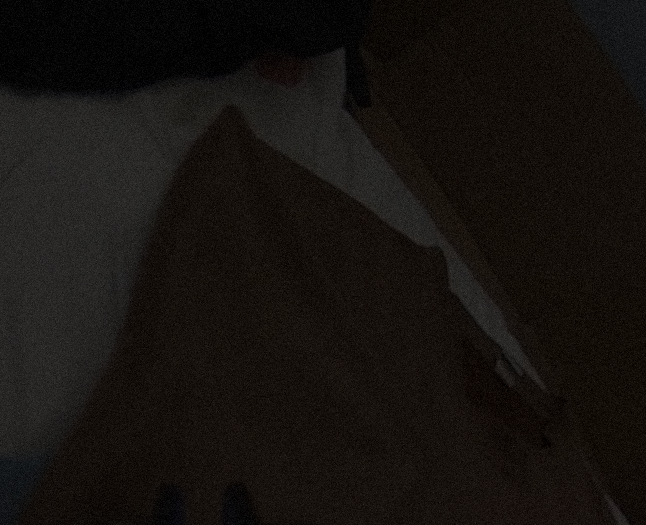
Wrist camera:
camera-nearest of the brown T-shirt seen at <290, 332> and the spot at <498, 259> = brown T-shirt seen at <290, 332>
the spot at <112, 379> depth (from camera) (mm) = 180
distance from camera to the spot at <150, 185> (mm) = 252
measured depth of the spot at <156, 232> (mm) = 231
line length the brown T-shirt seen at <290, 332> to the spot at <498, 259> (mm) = 404
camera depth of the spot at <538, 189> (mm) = 588
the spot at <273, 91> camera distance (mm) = 341
